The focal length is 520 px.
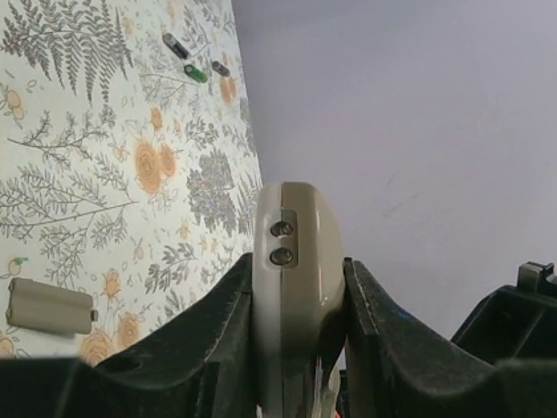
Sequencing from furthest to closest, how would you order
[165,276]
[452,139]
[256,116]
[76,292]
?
[256,116]
[452,139]
[165,276]
[76,292]

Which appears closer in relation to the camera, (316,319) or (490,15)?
(316,319)

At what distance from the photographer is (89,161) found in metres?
0.357

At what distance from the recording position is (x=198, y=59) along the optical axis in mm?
608

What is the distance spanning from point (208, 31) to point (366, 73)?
268mm

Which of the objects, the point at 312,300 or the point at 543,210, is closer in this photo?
the point at 312,300

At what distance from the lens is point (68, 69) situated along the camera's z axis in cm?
35.0

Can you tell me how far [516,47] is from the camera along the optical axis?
2.463 ft

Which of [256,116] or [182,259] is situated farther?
[256,116]

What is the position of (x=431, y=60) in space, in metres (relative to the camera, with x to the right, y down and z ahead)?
(0.235, -0.227, 0.780)

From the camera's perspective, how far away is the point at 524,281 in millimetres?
228

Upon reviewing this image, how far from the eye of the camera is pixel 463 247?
31.02 inches

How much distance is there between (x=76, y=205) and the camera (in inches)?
13.21

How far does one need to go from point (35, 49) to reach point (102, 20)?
0.099 metres

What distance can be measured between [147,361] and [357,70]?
781 mm

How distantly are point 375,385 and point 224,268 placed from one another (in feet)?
1.697

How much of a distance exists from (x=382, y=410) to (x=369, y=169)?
2.505 feet

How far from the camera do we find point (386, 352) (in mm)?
80

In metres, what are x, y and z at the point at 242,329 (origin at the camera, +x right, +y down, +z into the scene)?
(-0.007, 0.023, 0.098)

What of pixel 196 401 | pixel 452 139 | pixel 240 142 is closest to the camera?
pixel 196 401

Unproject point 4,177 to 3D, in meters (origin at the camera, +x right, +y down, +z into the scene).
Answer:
(-0.143, -0.017, 0.278)

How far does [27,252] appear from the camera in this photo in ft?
0.938

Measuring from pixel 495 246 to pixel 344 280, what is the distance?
2.387 feet
